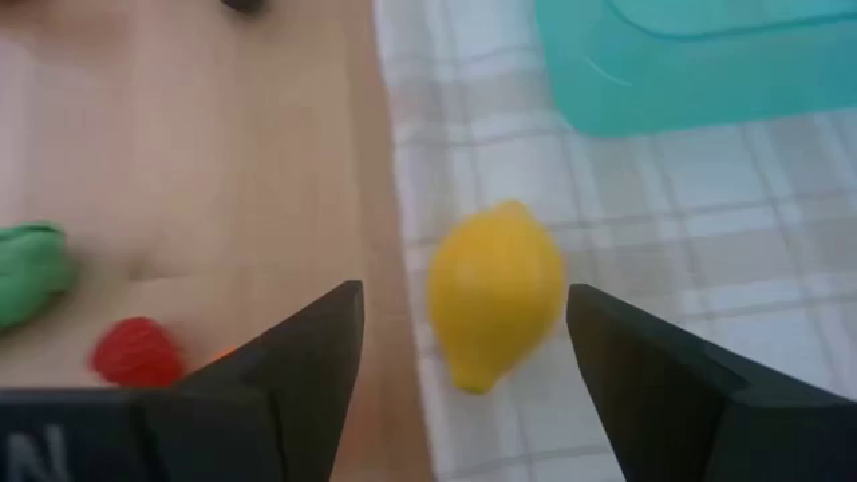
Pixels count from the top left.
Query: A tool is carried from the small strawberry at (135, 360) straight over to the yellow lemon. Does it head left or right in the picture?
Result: Right.
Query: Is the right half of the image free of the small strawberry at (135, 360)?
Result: Yes.
